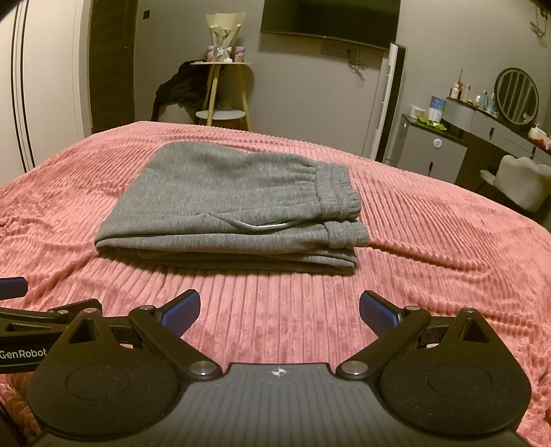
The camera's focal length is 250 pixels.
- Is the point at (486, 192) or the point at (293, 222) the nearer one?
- The point at (293, 222) is nearer.
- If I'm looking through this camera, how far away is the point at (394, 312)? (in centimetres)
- Somewhere near 9.0 centimetres.
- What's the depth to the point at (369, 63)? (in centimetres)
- The depth is 150.8 centimetres.
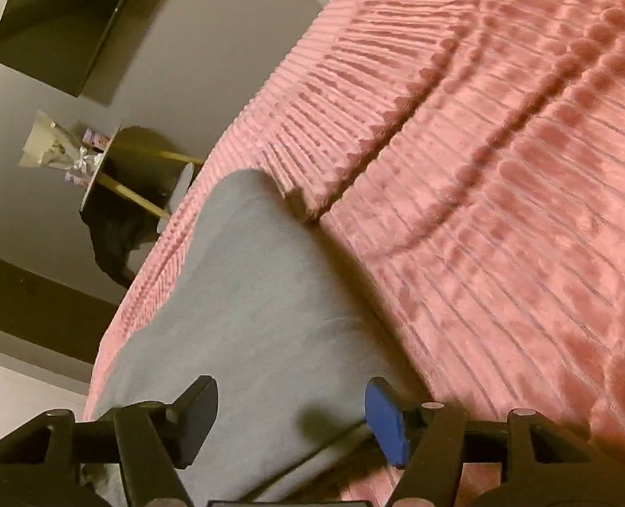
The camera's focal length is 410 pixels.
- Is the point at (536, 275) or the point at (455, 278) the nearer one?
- The point at (536, 275) is nearer.
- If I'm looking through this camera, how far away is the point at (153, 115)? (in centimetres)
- Somewhere near 197.1 centimetres.
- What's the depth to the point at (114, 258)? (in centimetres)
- The depth is 209.3 centimetres.
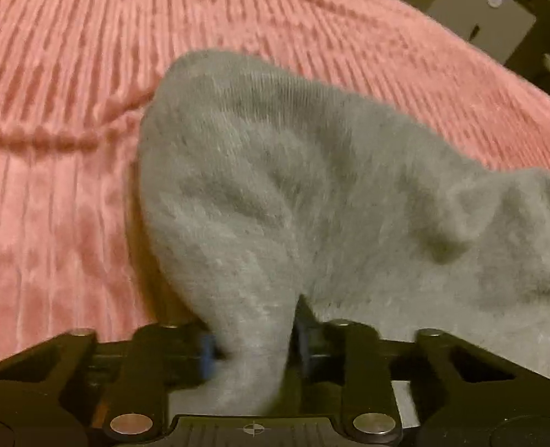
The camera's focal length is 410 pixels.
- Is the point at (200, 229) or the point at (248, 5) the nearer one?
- The point at (200, 229) is nearer.
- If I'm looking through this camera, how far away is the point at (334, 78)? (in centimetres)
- Somewhere near 30.0 centimetres.
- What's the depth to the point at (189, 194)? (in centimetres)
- The depth is 13.5 centimetres.
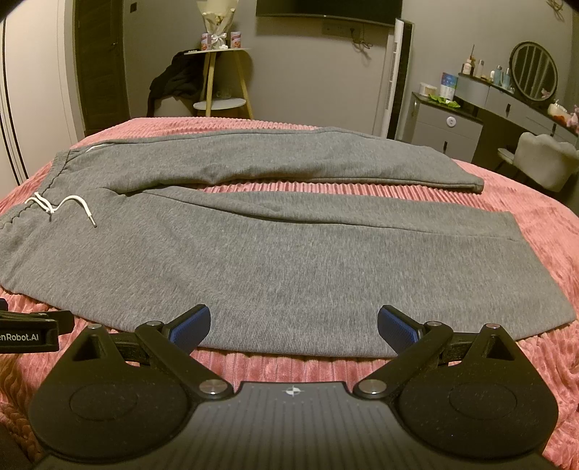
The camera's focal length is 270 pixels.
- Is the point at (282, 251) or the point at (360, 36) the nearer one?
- The point at (282, 251) is nearer.
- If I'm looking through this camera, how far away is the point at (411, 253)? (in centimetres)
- Somewhere near 24.5 centimetres.
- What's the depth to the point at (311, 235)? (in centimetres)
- The depth is 26.3 centimetres.
